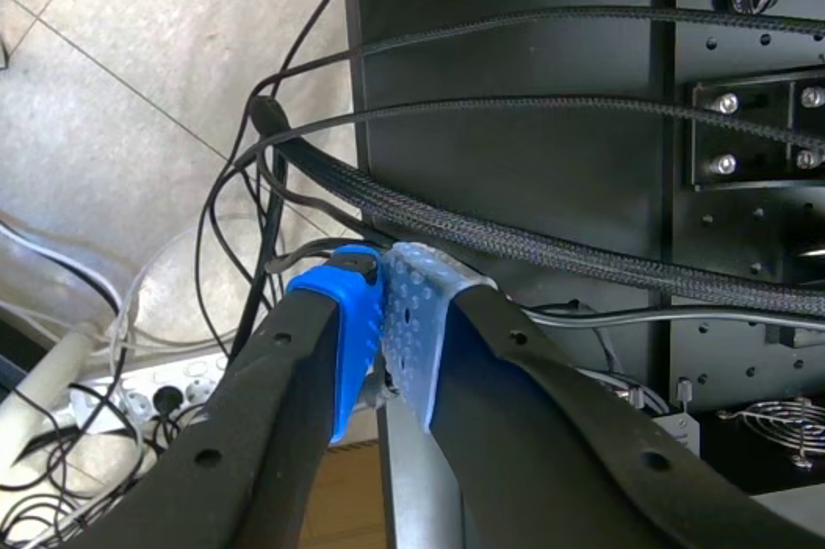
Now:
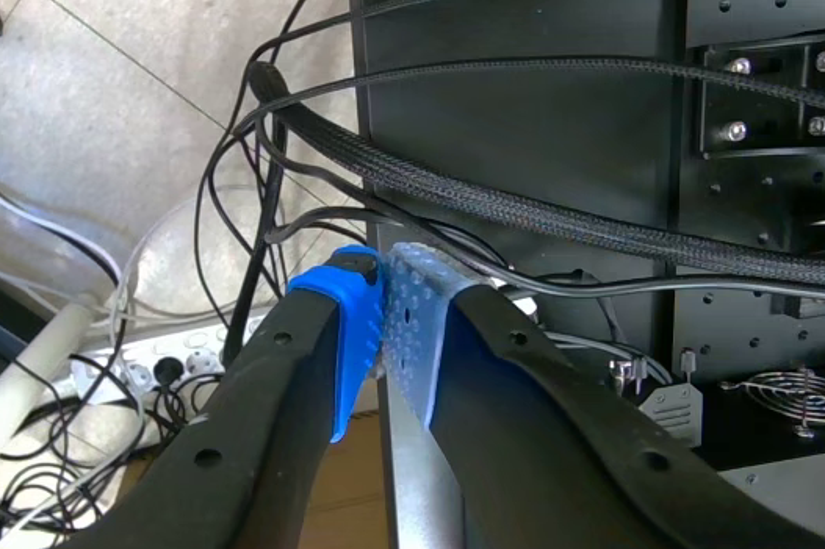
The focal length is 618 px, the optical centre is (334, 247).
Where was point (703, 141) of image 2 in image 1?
[694, 174]
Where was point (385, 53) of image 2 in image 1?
[384, 90]
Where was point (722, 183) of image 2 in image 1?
[714, 215]
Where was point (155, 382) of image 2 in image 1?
[154, 411]
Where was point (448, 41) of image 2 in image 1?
[444, 78]
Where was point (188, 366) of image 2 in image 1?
[188, 395]
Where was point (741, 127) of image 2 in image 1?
[730, 160]
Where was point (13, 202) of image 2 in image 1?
[15, 231]
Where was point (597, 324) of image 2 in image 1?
[594, 355]
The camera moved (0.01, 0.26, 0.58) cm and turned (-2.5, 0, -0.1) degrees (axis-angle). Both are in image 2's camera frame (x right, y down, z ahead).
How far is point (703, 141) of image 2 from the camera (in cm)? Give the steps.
Same point in image 1: (694, 174)
Lens distortion: small
Without the rotation = (694, 174) rotated by (2.5, 0, 0.1) degrees = (696, 147)
Disparity in x = 696 - 703 = -7 px, too small to triangulate
Depth by eye ~ 31.8 cm
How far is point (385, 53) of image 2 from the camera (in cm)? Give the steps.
Same point in image 1: (384, 90)
Lens distortion: small
Without the rotation = (384, 90) rotated by (2.5, 0, 0.1) degrees = (385, 61)
Disparity in y = 61 - 53 = 8 px, too small to triangulate
Depth by eye ~ 29.9 cm
